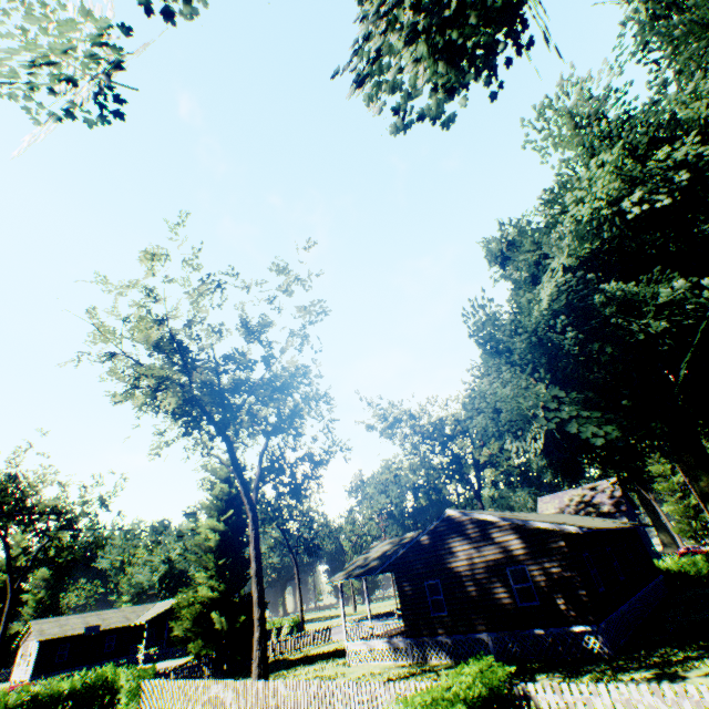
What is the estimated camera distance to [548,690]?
8000mm

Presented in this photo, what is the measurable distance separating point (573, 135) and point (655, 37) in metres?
6.41

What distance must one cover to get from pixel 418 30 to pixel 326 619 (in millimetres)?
78444

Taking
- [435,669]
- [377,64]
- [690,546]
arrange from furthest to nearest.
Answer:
[690,546] → [435,669] → [377,64]

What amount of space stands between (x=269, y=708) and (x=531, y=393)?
72.9ft

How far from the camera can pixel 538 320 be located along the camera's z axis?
17.6m

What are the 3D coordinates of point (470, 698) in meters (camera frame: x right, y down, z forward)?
(2.36, 7.02, 7.23)

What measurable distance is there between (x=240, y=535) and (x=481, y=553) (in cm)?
1985

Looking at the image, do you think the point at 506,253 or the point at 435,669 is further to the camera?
the point at 506,253

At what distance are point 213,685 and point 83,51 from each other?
2276 cm

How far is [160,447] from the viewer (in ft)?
87.5

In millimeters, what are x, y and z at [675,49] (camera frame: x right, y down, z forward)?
(13097, -12463, 14477)

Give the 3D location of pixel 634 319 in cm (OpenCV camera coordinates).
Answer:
(1239, -155, 1570)

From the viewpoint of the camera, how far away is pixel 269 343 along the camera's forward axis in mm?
20547

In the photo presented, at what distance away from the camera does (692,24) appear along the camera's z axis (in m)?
12.0

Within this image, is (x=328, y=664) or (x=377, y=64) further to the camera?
(x=328, y=664)

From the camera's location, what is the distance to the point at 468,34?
615cm

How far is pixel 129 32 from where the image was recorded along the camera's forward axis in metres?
6.88

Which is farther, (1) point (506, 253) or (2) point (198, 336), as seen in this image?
(1) point (506, 253)

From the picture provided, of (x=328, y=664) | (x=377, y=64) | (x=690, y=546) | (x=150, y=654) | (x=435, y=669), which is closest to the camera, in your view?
(x=377, y=64)

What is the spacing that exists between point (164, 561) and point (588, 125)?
8743cm

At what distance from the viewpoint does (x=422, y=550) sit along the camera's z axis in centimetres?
2091

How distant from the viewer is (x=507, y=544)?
58.7 feet
